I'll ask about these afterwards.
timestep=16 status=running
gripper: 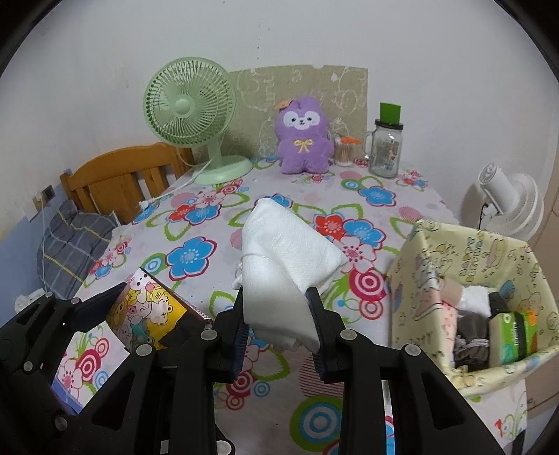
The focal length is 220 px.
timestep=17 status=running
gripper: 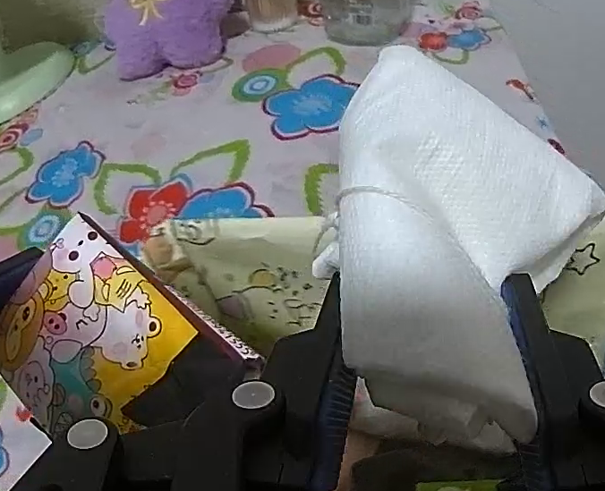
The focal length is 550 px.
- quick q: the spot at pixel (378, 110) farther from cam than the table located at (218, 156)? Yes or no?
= no
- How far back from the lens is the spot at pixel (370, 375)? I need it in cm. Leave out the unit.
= 9.2
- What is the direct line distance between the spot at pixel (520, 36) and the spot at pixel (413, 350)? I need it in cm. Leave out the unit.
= 66.0
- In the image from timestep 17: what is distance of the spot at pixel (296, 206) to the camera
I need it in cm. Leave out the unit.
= 35.9
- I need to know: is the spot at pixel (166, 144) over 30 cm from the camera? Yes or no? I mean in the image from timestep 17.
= yes
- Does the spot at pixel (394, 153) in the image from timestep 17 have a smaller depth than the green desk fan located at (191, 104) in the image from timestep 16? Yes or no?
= yes
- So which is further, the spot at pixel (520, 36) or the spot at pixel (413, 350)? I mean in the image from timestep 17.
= spot at pixel (520, 36)
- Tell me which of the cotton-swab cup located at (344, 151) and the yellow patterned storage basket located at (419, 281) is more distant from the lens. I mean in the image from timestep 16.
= cotton-swab cup
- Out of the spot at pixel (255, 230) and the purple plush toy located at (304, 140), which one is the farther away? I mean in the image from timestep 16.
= purple plush toy located at (304, 140)
